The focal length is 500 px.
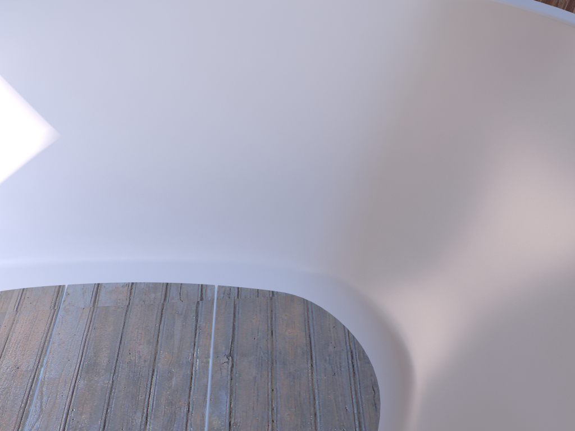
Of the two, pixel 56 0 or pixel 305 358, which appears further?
pixel 305 358

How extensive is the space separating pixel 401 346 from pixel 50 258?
2.97ft

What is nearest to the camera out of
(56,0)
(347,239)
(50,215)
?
(56,0)

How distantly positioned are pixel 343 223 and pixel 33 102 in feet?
2.36

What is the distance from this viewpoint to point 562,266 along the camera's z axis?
797mm

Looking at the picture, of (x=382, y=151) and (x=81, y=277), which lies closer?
(x=382, y=151)

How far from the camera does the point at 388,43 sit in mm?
891

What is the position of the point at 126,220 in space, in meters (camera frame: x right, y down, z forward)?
(-0.40, 0.01, 1.24)

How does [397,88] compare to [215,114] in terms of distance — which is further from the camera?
[215,114]

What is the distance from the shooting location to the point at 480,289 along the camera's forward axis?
94 cm

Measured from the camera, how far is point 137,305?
1231 millimetres

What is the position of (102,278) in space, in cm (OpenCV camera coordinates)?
(-48, 16, 128)

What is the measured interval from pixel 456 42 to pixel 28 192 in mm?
1005

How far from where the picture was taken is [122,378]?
1.12m

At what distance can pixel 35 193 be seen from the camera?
120 cm

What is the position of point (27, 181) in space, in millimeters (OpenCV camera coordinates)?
(-616, -80, 1179)

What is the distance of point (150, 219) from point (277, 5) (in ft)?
2.00

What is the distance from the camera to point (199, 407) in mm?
1067

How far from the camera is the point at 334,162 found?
107 cm

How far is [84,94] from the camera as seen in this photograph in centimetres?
104

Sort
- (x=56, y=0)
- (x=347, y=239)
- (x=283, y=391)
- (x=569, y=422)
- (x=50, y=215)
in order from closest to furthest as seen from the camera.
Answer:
(x=569, y=422) → (x=56, y=0) → (x=283, y=391) → (x=347, y=239) → (x=50, y=215)

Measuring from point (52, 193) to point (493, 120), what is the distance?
988mm

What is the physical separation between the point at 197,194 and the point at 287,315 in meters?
0.36
